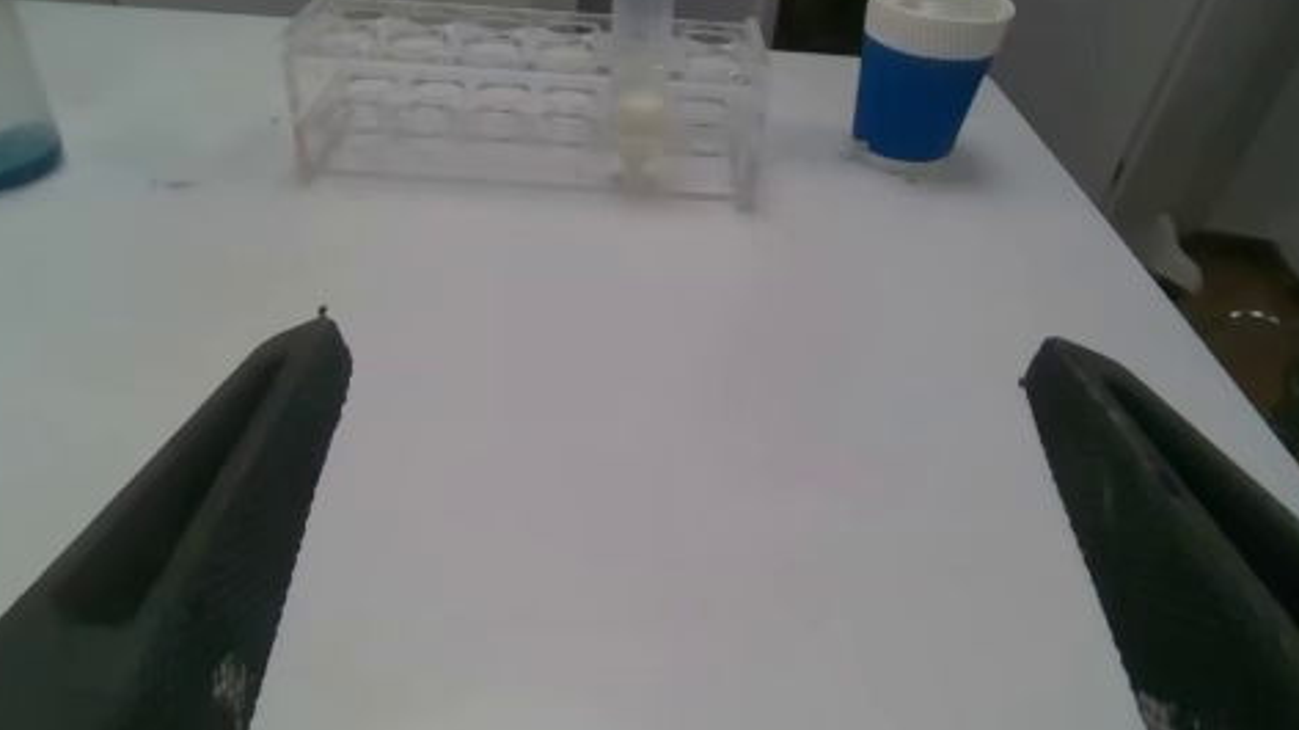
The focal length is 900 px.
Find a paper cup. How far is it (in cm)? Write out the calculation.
Pixel: (934, 17)
Edges: (862, 63), (983, 76)
Size in pixels = √((983 - 862)² + (76 - 63)²) = 122 px
Actual size ≈ 6.4 cm
Depth = focal length × actual size / size in pixels = 900 × 6.4 / 122 = 47.2 cm
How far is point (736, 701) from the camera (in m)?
0.251
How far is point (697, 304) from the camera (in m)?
0.401
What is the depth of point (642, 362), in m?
0.367
